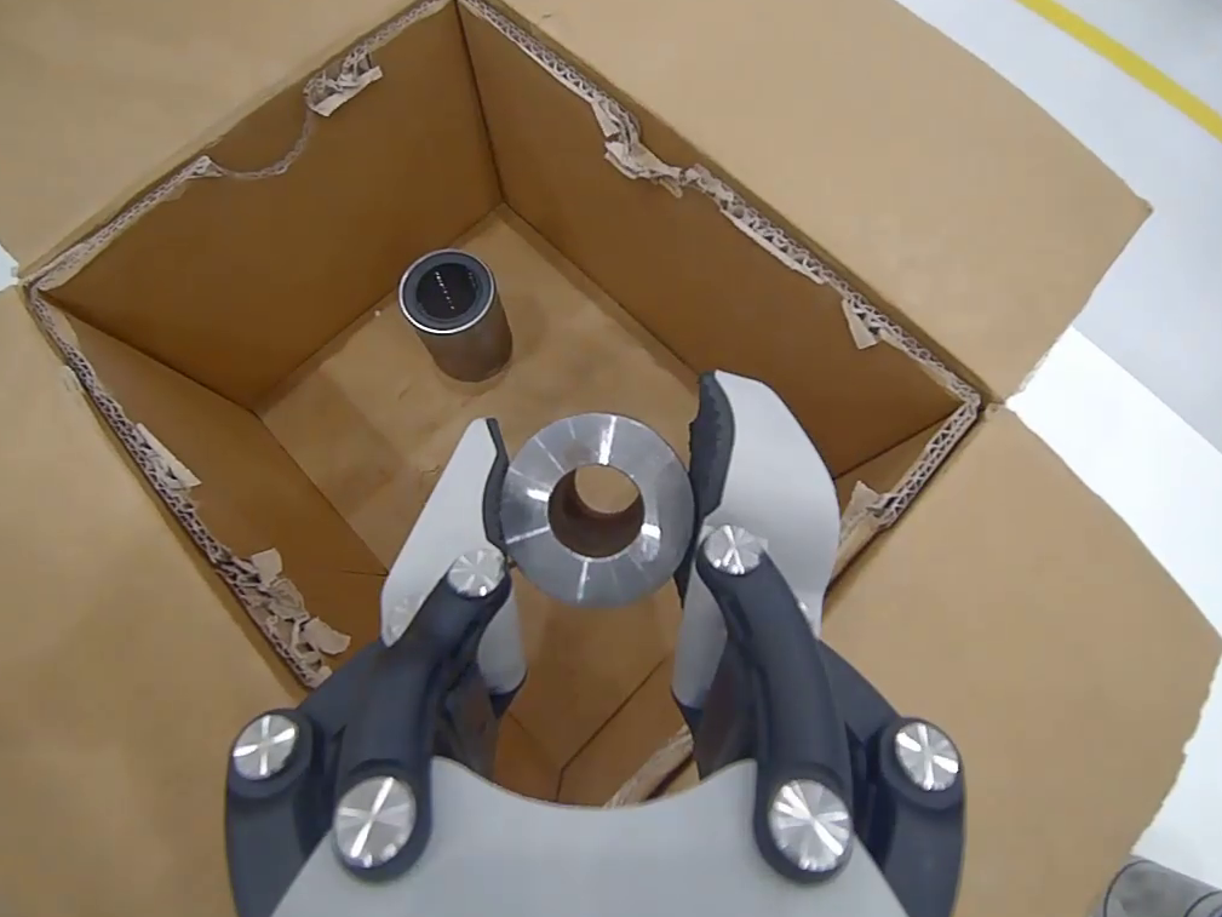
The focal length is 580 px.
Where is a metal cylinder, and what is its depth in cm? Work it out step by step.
Location: (447, 294)
Edges: (414, 331), (500, 302)
Apparent size = sqrt((500 - 414)^2 + (331 - 302)^2) = 91 px
Actual size: about 4.7 cm
Depth = focal length * actual size / apparent size = 580 * 4.7 / 91 = 30.0 cm
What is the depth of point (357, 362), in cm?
36.7
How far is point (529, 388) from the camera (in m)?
0.36
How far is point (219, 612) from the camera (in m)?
0.17
